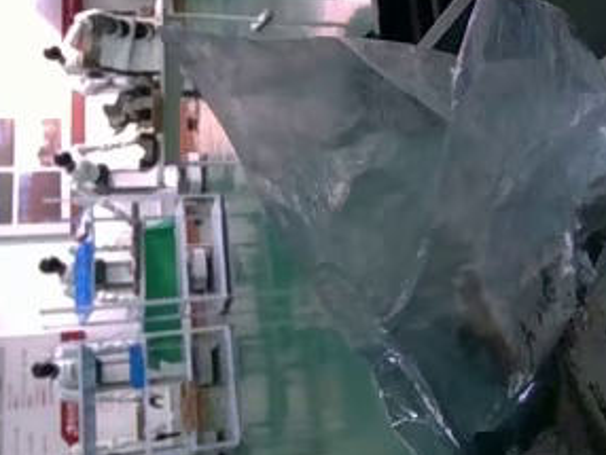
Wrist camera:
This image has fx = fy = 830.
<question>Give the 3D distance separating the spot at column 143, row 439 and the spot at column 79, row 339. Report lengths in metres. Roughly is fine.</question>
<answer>0.9 meters.</answer>
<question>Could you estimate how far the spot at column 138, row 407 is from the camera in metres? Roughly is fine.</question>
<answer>6.2 meters.</answer>
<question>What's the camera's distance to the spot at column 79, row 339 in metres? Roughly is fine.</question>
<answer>6.6 meters.</answer>
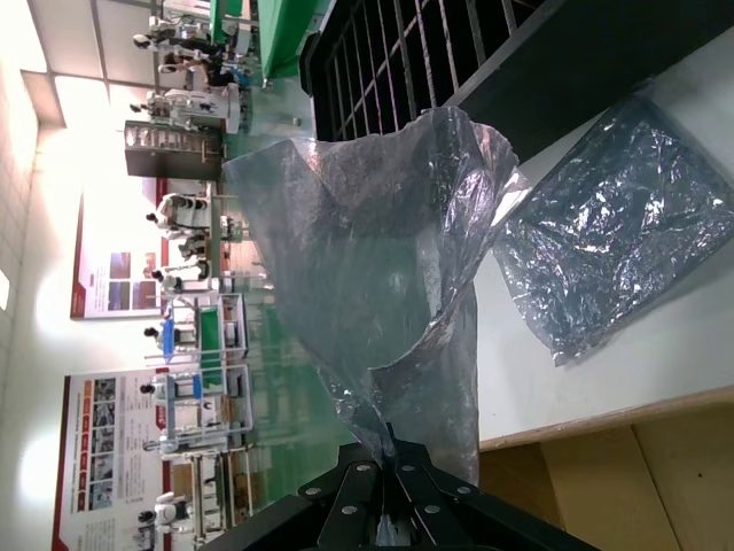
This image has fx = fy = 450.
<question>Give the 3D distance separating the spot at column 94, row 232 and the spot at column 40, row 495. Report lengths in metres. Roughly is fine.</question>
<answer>3.5 meters.</answer>
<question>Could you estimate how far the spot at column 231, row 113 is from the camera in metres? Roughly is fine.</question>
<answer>5.9 meters.</answer>
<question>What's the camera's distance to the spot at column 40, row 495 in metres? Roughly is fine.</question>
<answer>5.4 meters.</answer>
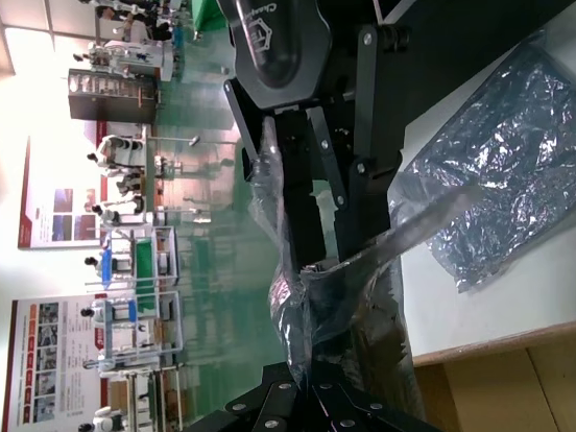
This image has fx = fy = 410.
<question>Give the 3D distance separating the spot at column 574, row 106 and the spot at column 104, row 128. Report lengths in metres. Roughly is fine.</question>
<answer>7.7 meters.</answer>
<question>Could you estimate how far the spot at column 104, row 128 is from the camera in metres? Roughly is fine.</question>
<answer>7.1 meters.</answer>
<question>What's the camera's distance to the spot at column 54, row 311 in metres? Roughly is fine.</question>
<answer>6.0 meters.</answer>
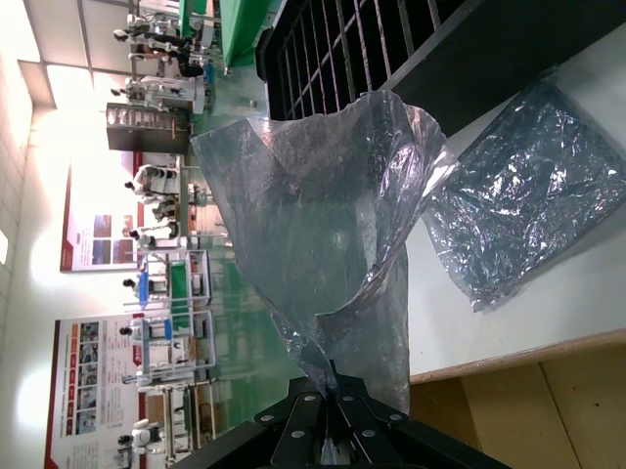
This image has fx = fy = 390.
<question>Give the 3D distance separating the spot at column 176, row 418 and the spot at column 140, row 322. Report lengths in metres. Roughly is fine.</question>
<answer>1.5 meters.</answer>
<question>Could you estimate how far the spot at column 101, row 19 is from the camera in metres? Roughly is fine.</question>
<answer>5.6 meters.</answer>
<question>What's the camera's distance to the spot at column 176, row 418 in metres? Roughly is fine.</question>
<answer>5.6 meters.</answer>
